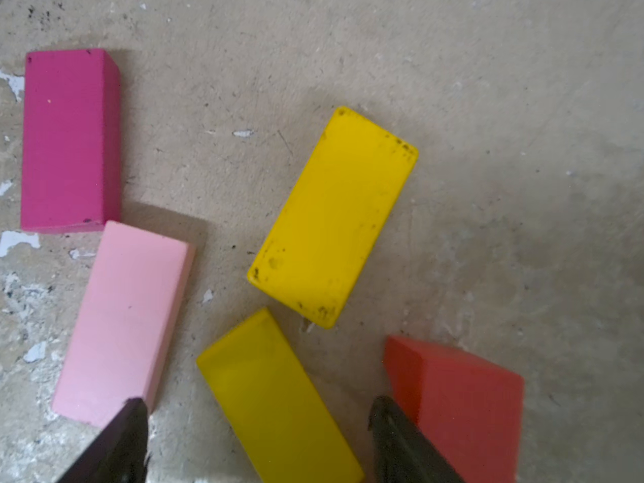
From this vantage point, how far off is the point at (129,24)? 12.3 centimeters
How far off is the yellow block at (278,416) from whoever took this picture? 11.2 centimeters
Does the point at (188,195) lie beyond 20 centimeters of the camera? No
